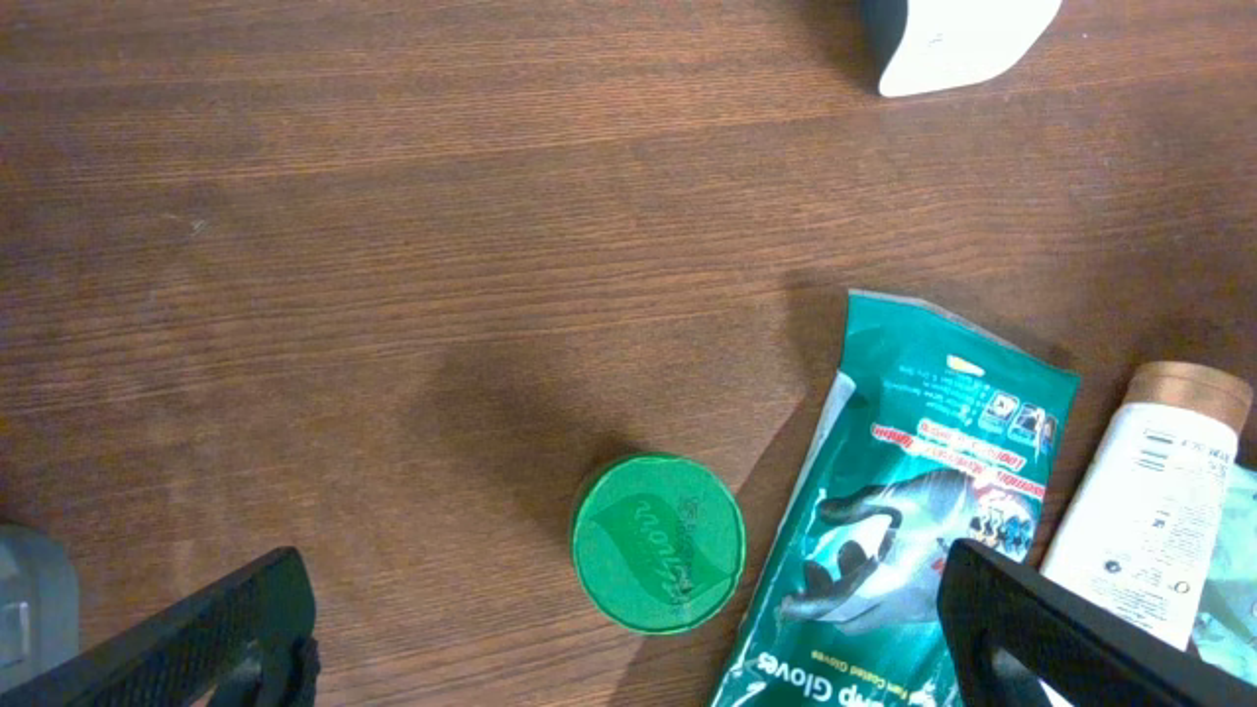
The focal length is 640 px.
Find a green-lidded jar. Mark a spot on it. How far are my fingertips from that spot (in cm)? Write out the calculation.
Where the fingertips would meet: pixel (623, 580), depth ~ 9.5 cm
Green-lidded jar: pixel (656, 517), depth ~ 24.4 cm
Forward = object depth - fingertip depth = 24.4 - 9.5 = 14.9 cm
Right of the fingertips ~ 1.1 cm
Down from the fingertips ~ 2.8 cm
Total distance = sqrt(forward**2 + right**2 + down**2) = sqrt(14.9**2 + 1.1**2 + 2.8**2) = 15.2 cm
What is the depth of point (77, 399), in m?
0.303
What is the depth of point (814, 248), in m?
0.355
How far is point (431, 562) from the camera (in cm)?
30.7
